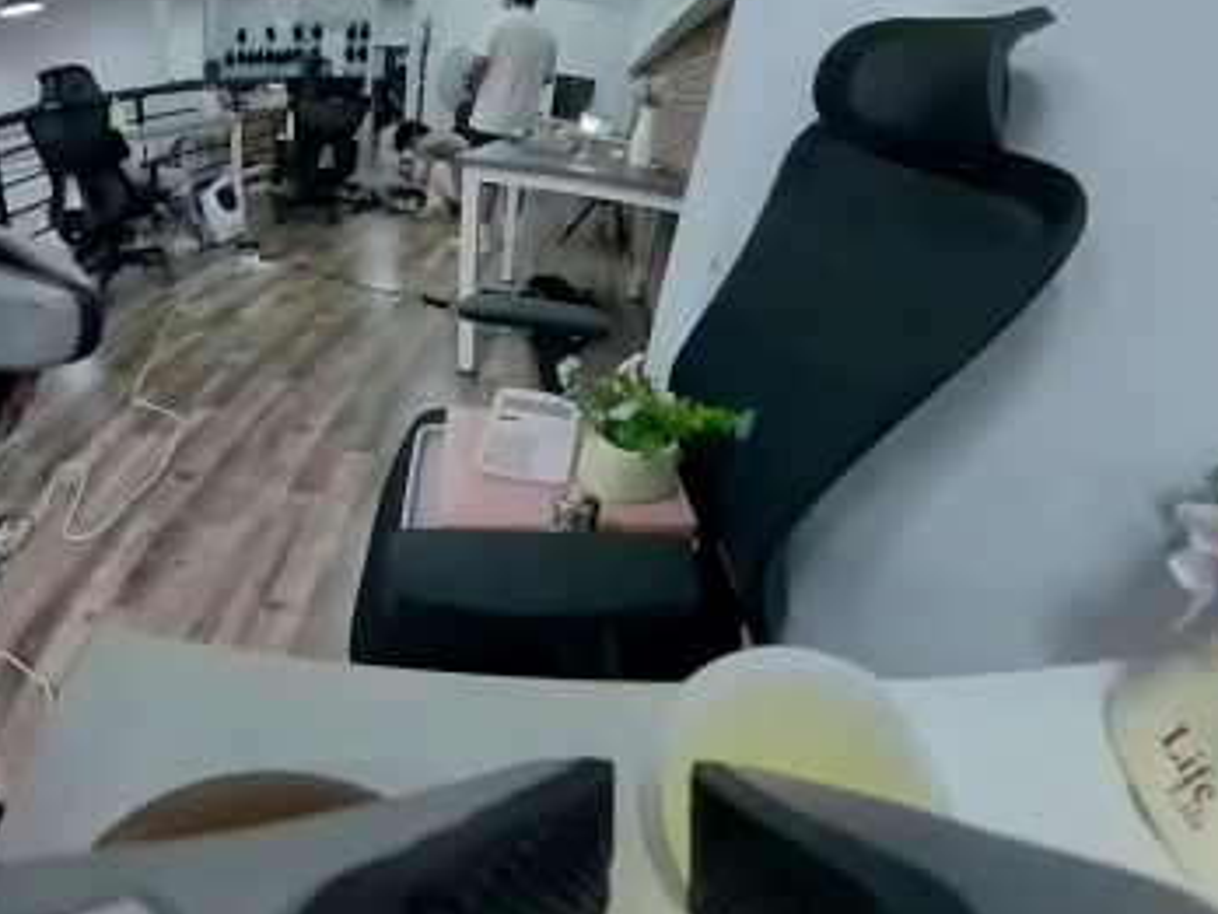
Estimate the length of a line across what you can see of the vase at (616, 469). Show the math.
True size ≈ 12.9 cm
Endpoints: (578, 463), (678, 481)
Size in the image = √((678 − 578)² + (481 − 463)²) = 102 px
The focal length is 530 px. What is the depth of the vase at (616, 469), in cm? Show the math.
Distance = focal length × true size ÷ size in the image = 530 × 12.9 ÷ 102 = 67.0 cm
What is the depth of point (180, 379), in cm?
147.1
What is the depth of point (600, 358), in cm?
216.2
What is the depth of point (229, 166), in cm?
264.9
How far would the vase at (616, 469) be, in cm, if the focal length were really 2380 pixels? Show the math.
Distance = focal length × true size ÷ size in the image = 2380 × 12.9 ÷ 102 = 301.0 cm
